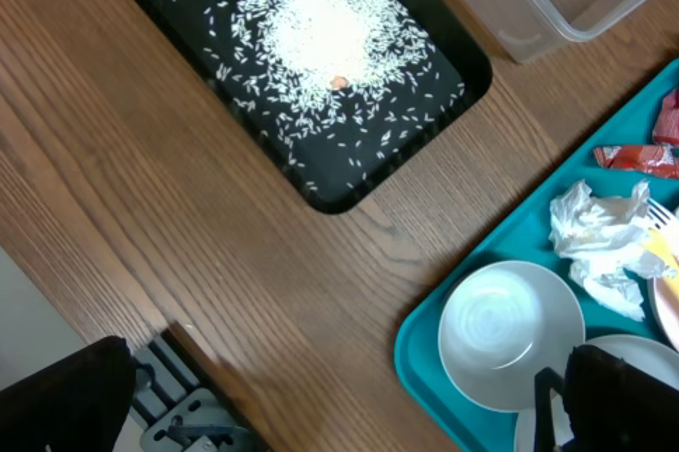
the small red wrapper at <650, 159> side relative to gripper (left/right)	Right.
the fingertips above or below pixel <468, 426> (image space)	Above.
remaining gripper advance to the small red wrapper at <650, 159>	0.30 m.
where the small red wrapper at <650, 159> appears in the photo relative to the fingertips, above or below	Above.
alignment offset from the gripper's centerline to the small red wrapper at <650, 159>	0.26 m to the right / 0.07 m down.
